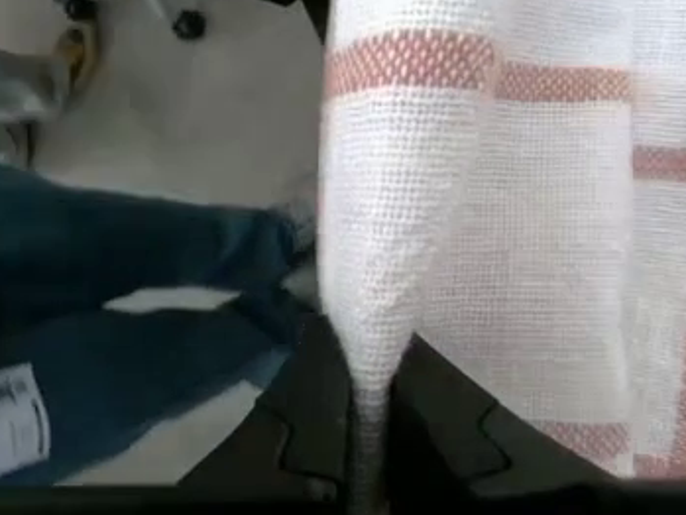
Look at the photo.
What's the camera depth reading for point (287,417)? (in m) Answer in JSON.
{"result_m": 0.070}

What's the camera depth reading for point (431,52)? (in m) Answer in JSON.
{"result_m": 0.087}

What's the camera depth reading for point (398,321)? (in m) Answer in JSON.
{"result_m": 0.087}

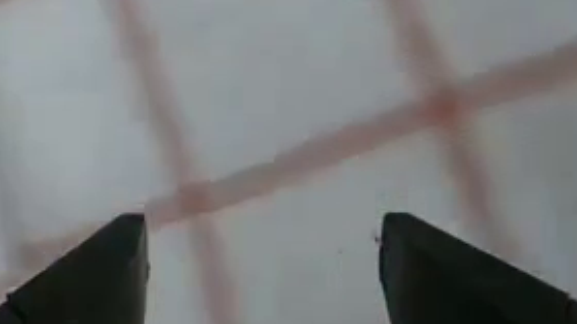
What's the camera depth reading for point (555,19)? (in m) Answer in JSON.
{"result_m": 0.137}

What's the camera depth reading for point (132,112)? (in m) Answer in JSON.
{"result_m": 0.155}

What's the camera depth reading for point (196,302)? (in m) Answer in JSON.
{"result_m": 0.157}

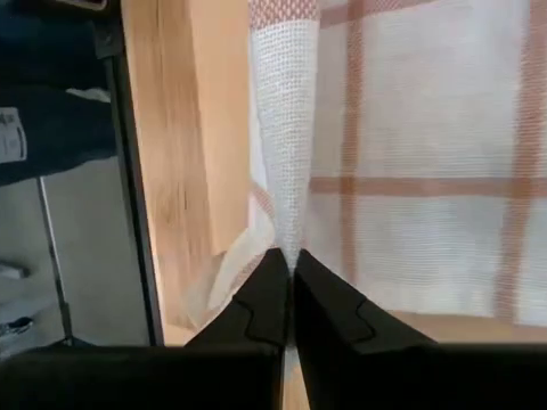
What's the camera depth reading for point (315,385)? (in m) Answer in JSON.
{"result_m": 0.078}

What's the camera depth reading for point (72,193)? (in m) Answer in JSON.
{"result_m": 1.536}

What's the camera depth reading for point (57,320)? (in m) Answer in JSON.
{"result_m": 1.750}

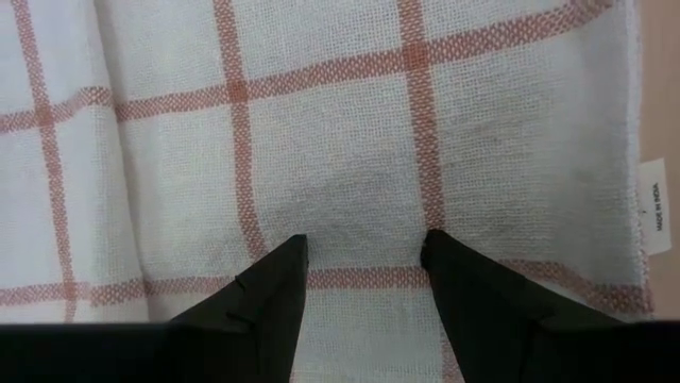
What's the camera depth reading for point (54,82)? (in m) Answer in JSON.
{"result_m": 0.120}

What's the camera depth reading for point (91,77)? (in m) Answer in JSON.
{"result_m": 0.114}

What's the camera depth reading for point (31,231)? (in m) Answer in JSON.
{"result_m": 0.129}

